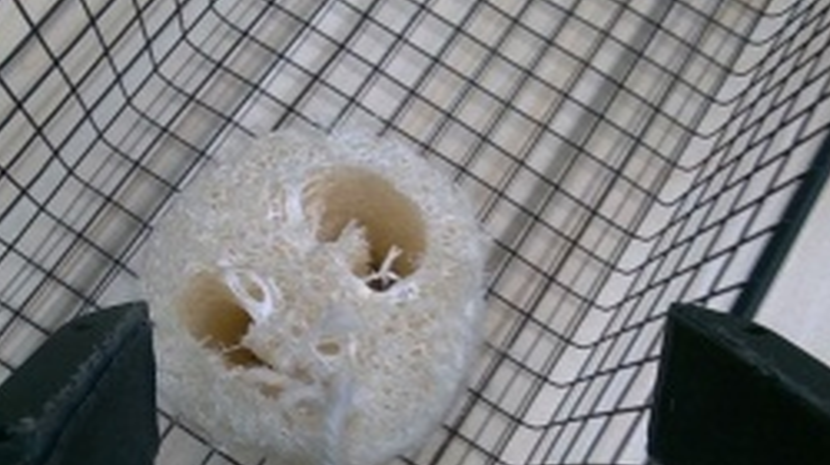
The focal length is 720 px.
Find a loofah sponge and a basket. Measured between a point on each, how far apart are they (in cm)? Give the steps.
Loofah sponge: at (320, 244), depth ≈ 12.3 cm
Basket: at (622, 58), depth ≈ 22.6 cm
Gap across the image ≈ 11.4 cm
Depth gap = 22.6 − 12.3 = 10.3 cm
Distance = √(gap across the image² + depth gap²) = √(11.4² + 10.3²) = 15.4 cm
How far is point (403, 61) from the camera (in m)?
0.220
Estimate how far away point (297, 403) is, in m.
0.111
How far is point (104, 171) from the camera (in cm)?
20.6
